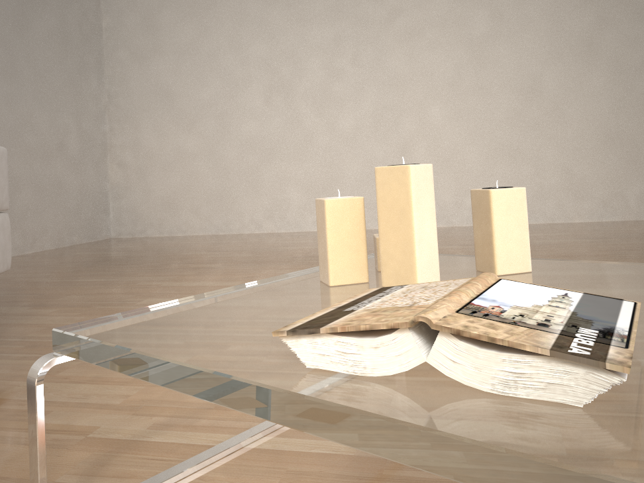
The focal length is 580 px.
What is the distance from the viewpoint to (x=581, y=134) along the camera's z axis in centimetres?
407

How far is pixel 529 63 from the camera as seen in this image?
409 centimetres

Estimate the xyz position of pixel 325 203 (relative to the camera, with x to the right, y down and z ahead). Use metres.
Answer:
(0.01, -0.06, 0.91)

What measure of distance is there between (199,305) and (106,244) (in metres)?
4.11

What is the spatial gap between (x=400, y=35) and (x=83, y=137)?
9.03 feet

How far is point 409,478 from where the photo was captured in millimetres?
859

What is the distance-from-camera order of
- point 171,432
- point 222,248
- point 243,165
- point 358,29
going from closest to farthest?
point 171,432, point 222,248, point 358,29, point 243,165

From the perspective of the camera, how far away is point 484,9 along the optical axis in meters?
4.12

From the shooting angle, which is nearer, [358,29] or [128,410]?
[128,410]

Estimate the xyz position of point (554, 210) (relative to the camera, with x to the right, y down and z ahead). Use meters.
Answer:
(1.68, -0.23, 4.18)

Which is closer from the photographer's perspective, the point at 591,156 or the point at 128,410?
the point at 128,410

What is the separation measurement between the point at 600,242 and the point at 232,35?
3.24 metres

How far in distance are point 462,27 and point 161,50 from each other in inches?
101

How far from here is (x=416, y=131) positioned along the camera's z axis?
4377 mm

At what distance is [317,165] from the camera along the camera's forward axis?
4620 millimetres

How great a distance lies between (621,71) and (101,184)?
13.9 feet

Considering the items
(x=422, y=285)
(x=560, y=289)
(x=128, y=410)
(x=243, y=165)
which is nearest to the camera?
(x=560, y=289)

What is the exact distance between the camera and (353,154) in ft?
14.9

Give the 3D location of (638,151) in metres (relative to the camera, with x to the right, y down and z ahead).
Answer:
(2.21, -0.63, 3.98)

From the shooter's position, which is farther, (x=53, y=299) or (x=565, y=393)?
(x=53, y=299)

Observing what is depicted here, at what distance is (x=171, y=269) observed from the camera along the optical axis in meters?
3.04

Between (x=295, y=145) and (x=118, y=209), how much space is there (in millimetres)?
1739

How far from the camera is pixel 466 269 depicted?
3.29ft
